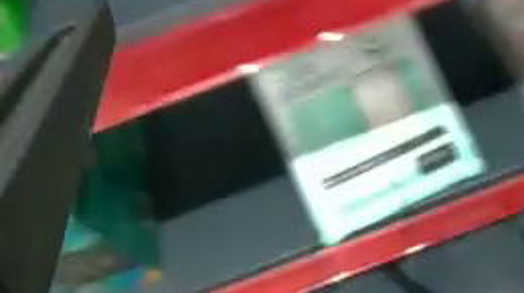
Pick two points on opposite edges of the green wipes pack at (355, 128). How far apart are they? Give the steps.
Real size ≈ 16.9 cm
Edge pixels: (287, 161), (445, 87)
Size in the image = √((445 - 287)² + (161 - 87)²) = 174 px
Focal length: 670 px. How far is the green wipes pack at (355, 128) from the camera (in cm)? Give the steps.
Distance from the camera = focal length × real size / size in the image = 670 × 16.9 / 174 = 65.1 cm
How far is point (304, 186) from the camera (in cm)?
64.4
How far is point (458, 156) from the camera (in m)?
0.658
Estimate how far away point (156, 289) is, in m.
0.656
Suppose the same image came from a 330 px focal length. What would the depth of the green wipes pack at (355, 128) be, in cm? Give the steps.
Distance from the camera = focal length × real size / size in the image = 330 × 16.9 / 174 = 32.1 cm
